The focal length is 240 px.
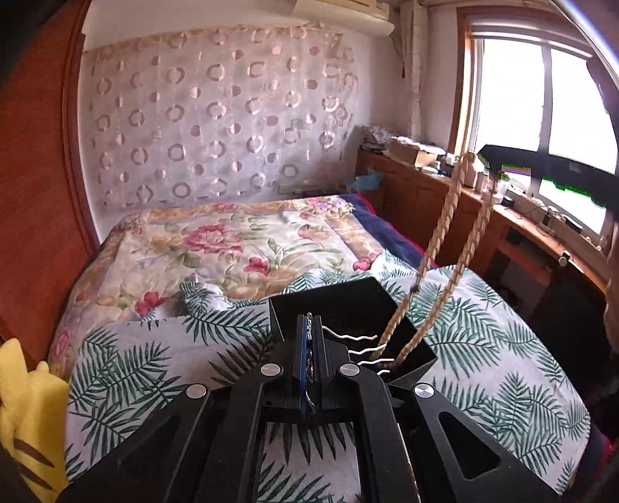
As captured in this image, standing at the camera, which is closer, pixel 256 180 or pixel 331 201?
pixel 331 201

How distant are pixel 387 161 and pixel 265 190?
105.1 cm

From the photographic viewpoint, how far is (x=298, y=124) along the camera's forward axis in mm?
1712

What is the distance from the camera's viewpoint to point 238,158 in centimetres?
172.1

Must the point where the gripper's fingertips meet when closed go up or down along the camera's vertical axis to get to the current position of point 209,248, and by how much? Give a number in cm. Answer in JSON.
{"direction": "up", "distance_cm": 9.4}

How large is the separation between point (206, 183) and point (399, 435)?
6.617 feet

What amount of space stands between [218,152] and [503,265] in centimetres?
212.6

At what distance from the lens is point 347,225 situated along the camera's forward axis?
116.3cm

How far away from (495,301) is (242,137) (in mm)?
1891

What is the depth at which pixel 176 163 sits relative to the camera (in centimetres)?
153.7

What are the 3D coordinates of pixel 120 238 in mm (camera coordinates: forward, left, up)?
(840, 874, 117)

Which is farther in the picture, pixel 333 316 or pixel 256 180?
pixel 256 180

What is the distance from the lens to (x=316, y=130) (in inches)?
70.19

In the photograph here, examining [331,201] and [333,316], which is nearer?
[333,316]

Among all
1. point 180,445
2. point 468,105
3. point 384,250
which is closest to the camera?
point 180,445

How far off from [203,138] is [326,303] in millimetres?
1811

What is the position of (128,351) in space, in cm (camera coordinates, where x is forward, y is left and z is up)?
(21.0, 21.7, -10.6)

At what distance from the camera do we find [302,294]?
0.245 m

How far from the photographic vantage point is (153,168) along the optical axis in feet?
4.826

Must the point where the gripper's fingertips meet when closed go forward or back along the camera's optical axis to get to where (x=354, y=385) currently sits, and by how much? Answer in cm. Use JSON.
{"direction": "back", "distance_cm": 6.0}

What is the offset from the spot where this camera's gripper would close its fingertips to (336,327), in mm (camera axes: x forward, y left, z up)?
(140, -32, -41)

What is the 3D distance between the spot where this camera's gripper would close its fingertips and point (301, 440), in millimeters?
128

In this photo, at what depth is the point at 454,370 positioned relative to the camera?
228 millimetres

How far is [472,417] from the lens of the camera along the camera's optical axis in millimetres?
173

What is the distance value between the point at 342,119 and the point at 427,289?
193.8cm

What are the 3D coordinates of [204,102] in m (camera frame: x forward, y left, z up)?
(1.357, 0.783, 1.205)

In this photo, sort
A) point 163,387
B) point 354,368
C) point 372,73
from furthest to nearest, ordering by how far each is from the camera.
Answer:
1. point 372,73
2. point 163,387
3. point 354,368
